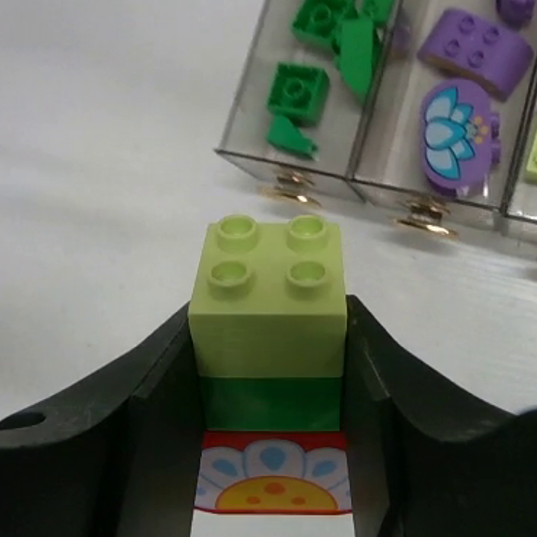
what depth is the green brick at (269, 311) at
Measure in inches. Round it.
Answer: 4 inches
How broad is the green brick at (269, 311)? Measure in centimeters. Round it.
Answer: 3 centimeters
